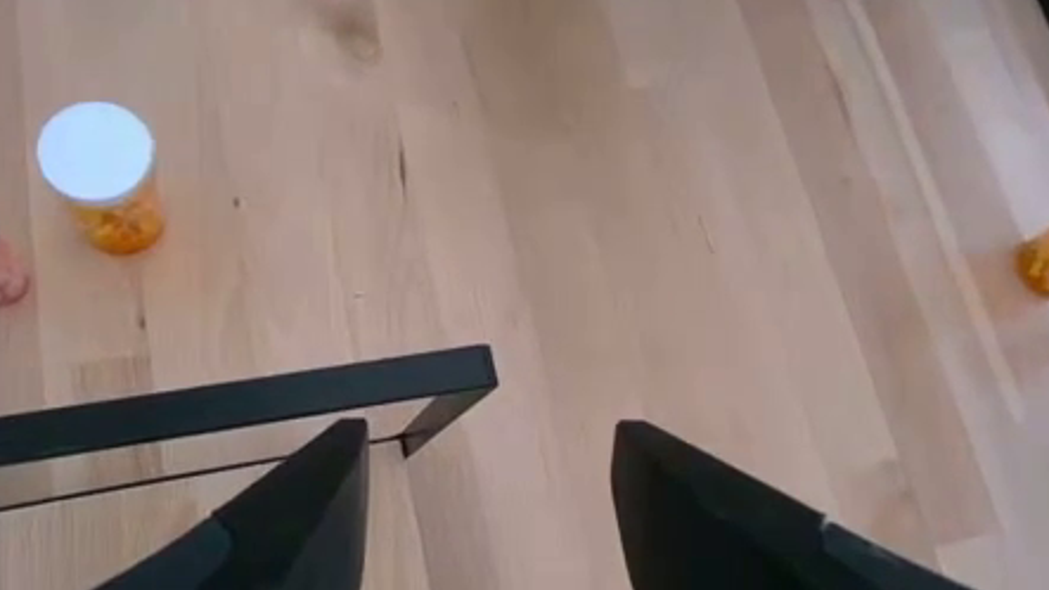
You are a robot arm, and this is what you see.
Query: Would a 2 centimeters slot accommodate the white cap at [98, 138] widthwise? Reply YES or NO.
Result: NO
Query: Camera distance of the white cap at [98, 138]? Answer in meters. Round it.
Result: I'd estimate 0.31 meters.
